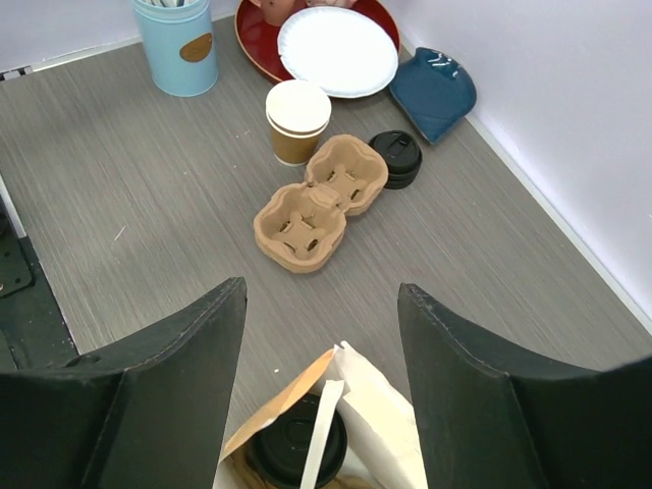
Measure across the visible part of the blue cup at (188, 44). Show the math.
Real size ~ 10.0 cm
Opposite edges: (145, 50), (214, 41)
Size in the image = sqrt((214 - 145)**2 + (50 - 41)**2) = 70 px
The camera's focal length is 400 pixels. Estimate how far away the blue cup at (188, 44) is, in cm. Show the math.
Distance = focal length * real size / size in the image = 400 * 10.0 / 70 = 57.1 cm
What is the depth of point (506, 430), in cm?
6.1
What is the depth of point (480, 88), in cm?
71.5
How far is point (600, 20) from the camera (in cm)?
51.8
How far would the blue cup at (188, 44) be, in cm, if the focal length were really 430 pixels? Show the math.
Distance = focal length * real size / size in the image = 430 * 10.0 / 70 = 61.4 cm
